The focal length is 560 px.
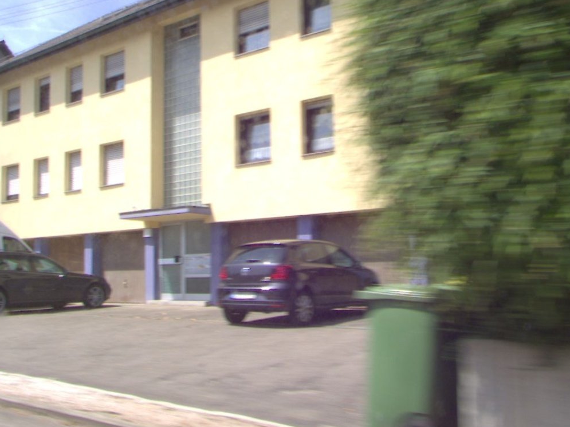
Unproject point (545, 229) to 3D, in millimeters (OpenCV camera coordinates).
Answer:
(1228, 74, 2664)

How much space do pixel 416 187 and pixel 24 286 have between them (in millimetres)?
12858

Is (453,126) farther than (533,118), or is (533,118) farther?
(453,126)

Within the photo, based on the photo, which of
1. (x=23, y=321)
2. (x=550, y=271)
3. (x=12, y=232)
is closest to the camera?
(x=550, y=271)

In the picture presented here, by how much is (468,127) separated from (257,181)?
11380mm

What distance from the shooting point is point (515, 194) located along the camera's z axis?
8.88 ft

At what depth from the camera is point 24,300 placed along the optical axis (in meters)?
13.5

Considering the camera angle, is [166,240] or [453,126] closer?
[453,126]

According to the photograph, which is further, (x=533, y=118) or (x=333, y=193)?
(x=333, y=193)

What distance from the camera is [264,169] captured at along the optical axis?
14.0 metres

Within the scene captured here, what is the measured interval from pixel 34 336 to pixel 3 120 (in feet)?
47.7

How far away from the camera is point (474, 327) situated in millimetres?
4320

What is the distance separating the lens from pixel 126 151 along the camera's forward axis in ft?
55.5

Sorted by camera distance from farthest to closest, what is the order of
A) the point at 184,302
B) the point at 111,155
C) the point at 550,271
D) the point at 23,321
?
the point at 111,155 → the point at 184,302 → the point at 23,321 → the point at 550,271

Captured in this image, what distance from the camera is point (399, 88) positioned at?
3.12 meters

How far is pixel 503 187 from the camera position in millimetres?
2759

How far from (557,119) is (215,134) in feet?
42.5

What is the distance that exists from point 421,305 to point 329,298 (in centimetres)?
668

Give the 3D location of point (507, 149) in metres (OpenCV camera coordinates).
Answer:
(1.05, -0.29, 2.68)

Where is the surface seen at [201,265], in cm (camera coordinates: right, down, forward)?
(-227, 138, 1531)

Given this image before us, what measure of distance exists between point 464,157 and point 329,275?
23.7 feet

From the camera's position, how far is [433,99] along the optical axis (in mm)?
2655

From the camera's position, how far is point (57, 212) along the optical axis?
18.6 metres
